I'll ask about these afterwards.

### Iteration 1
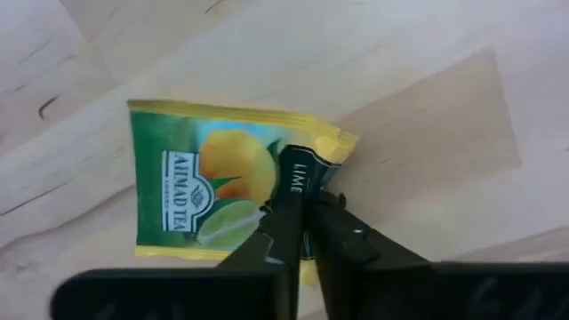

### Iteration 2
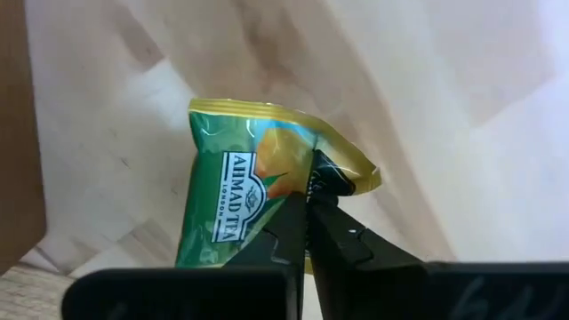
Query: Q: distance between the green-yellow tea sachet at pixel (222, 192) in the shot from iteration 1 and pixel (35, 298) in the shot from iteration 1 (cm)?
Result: 10
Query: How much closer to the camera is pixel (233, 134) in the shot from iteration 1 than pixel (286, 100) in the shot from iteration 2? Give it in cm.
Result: 2
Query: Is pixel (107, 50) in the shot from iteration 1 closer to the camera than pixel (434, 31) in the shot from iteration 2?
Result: Yes
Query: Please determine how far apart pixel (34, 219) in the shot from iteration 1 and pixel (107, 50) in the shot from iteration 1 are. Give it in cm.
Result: 7
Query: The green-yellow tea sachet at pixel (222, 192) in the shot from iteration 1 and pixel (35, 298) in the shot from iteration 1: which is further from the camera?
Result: pixel (35, 298) in the shot from iteration 1
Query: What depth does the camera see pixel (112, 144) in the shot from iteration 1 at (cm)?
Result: 9
